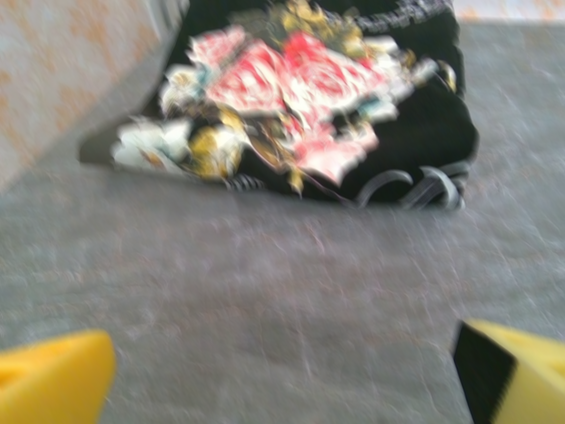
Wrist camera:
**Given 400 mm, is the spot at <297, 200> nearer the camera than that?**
Yes.

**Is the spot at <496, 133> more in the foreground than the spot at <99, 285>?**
No.

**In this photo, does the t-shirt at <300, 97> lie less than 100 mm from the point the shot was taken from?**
No.

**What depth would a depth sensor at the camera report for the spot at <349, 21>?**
301 mm.

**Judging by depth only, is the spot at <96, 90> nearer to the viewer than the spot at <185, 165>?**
No.

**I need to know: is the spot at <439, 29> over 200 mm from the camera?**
Yes.

